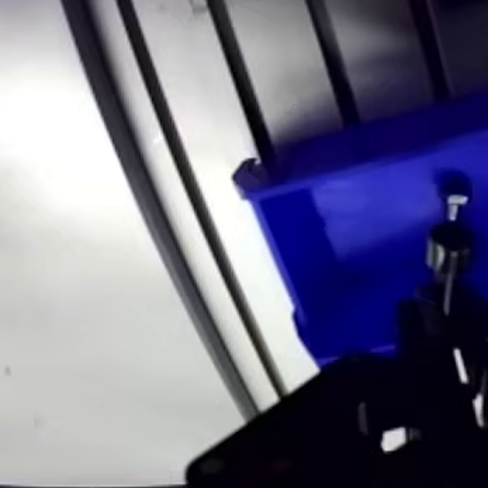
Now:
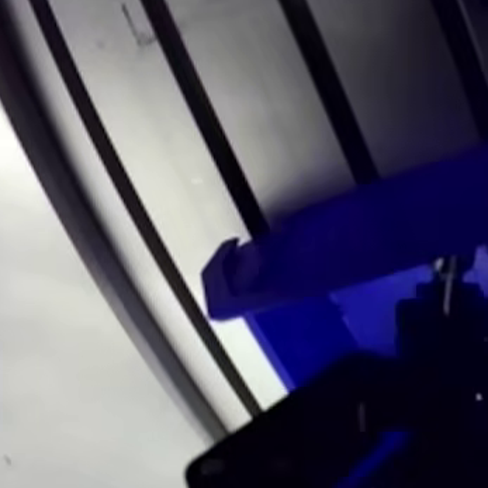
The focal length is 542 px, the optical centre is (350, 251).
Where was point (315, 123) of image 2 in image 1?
[319, 79]
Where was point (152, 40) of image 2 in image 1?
[204, 8]
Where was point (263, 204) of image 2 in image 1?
[274, 139]
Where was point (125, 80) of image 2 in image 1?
[179, 36]
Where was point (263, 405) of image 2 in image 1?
[251, 306]
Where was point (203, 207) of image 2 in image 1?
[226, 136]
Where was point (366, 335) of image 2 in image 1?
[340, 243]
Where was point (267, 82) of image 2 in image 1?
[288, 47]
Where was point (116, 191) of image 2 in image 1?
[156, 121]
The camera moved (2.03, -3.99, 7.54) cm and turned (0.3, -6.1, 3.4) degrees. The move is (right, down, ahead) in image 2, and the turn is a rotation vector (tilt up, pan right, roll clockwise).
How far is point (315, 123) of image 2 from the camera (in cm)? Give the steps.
In image 1: (319, 79)
Lens distortion: too large to triangulate
Estimated depth ≈ 19.6 cm
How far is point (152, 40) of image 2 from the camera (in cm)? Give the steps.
In image 1: (204, 8)
Lens distortion: too large to triangulate
Estimated depth ≈ 18.7 cm
